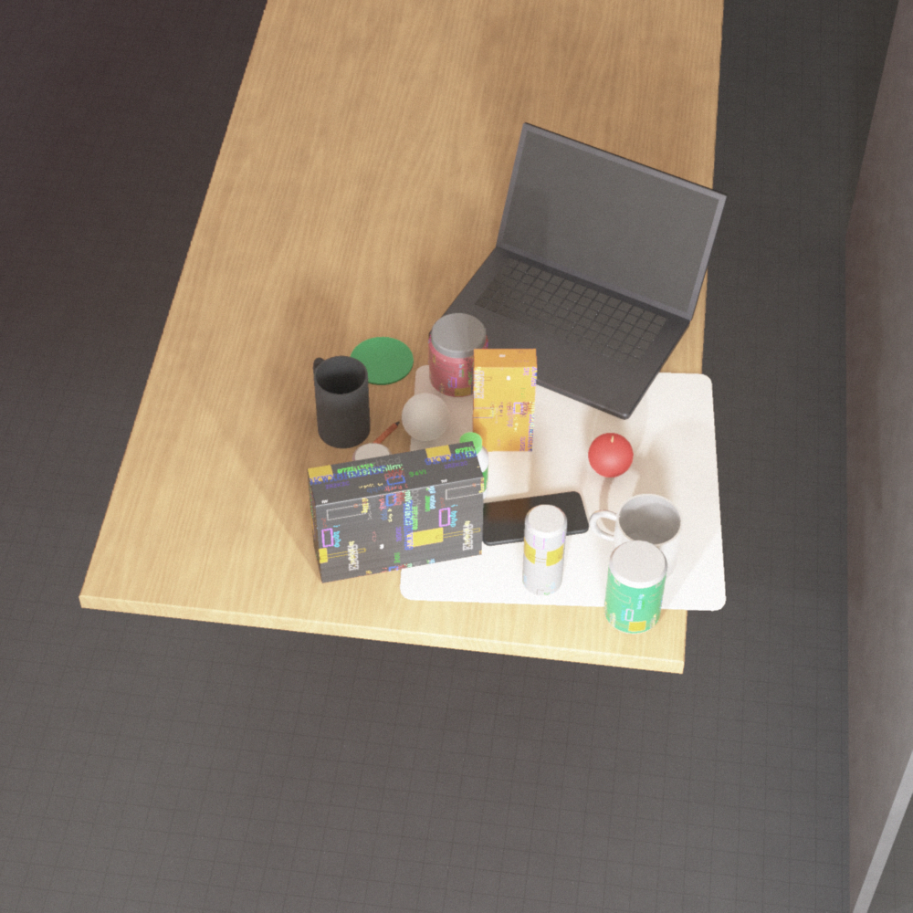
Prompt: How far back from the lens is the box @ (504, 398) in metres?
Response: Approximately 2.53 m.

Prompt: Please report the distance between the lens and the ball @ (425, 416). (in metres)
Response: Approximately 2.58 m.

Prompt: How far away does the phone @ (513, 513) sit from the point where this was shot in metres?
Response: Approximately 2.54 m.

Prompt: is the surface at (618, 101) behind the surface at (632, 586) depth-wise
Response: Yes.

Prompt: Say whether the surface at (691, 379) is located less than 1.8 m from the camera that shot this.
Response: No.

Prompt: What's the range from the camera to the surface at (398, 15) in metres?
Response: Approximately 3.25 m.

Prompt: Tell me whether the surface at (649, 599) is closer to the camera than the surface at (335, 645).
Response: Yes.

Prompt: How long would a straight line from the surface at (444, 614) to the box @ (504, 398) be in metres?
Response: Approximately 0.31 m.

